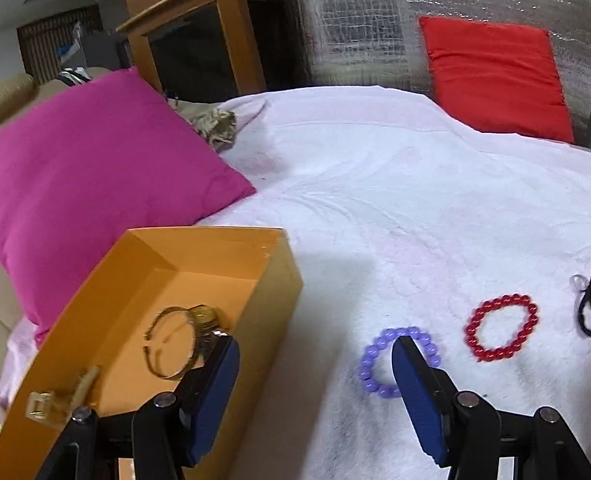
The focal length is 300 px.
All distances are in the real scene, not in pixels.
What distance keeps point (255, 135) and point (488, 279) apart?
441 millimetres

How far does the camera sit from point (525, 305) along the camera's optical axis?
0.19 meters

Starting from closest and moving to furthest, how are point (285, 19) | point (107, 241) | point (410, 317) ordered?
point (410, 317), point (107, 241), point (285, 19)

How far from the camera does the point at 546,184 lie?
11.89 inches

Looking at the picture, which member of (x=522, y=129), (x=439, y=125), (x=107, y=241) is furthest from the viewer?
(x=522, y=129)

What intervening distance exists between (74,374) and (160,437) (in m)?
0.26

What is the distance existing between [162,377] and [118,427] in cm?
16.4

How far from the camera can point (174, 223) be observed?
368 mm

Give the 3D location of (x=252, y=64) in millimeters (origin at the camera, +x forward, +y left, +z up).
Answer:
(705, 122, 479)

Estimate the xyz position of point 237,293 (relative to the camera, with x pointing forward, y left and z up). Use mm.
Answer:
(265, 53, -48)

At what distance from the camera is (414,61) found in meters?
0.75

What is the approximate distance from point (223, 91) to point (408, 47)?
57.2 cm

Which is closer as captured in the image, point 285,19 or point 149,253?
point 149,253

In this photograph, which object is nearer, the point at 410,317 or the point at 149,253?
the point at 410,317

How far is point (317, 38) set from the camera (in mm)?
798

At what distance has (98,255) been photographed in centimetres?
30.0

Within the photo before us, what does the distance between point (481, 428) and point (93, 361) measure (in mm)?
324

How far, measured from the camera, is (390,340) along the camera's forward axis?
197 mm

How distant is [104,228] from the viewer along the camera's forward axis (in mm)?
305

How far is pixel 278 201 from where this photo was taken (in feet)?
1.26

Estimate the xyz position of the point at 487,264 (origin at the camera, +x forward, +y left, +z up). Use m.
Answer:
(0.227, -0.172, -0.019)

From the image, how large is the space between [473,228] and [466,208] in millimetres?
38

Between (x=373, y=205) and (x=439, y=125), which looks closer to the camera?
(x=373, y=205)
